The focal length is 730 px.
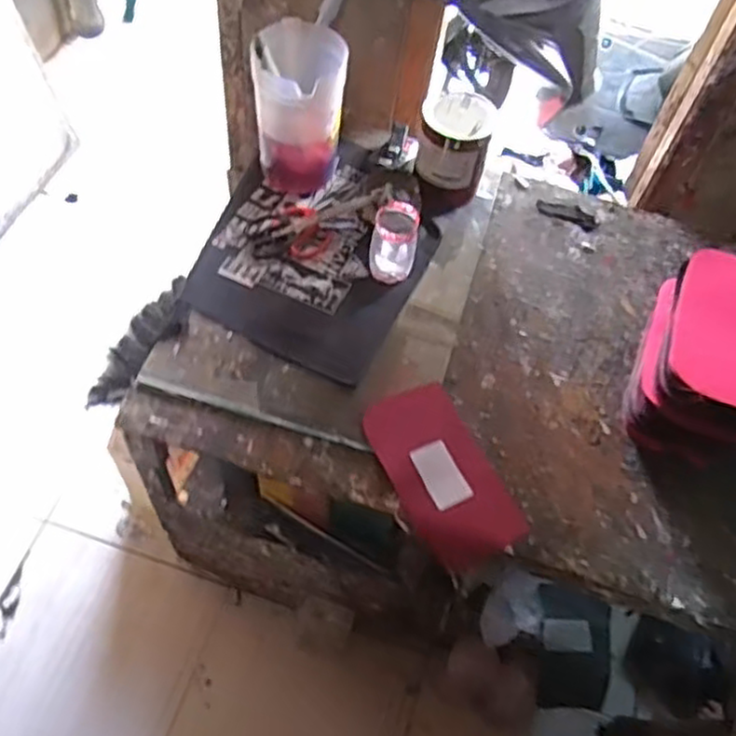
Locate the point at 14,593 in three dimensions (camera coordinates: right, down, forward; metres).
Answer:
(-0.673, 0.430, 1.385)

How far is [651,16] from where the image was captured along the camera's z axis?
83.26 inches

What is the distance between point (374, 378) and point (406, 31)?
0.530 meters

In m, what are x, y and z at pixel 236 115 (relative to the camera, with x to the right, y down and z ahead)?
(-0.245, -0.471, 1.354)

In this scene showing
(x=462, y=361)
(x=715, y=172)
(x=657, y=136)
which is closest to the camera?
(x=462, y=361)

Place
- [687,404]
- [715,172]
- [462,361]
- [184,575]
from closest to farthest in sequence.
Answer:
[687,404], [462,361], [715,172], [184,575]

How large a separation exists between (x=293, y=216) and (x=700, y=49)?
679 millimetres

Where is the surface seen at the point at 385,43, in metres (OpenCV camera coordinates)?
(0.026, -0.489, 1.096)

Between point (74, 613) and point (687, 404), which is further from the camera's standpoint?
point (74, 613)

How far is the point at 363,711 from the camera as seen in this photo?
1287 mm

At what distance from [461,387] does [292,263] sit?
304mm

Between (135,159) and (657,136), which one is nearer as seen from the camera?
(657,136)

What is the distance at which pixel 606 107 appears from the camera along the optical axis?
1.991 metres

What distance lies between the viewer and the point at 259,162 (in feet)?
3.661

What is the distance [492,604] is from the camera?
1211 millimetres

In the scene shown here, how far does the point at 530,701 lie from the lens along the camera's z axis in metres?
1.274

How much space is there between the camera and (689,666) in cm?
132.4

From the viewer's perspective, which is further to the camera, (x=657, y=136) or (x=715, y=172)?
(x=657, y=136)

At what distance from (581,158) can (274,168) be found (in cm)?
59.3

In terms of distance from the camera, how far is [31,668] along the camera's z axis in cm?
131.9

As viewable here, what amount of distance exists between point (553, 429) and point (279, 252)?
1.513 ft

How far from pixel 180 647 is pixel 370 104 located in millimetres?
1027

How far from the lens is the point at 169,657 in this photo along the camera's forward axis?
4.427 feet
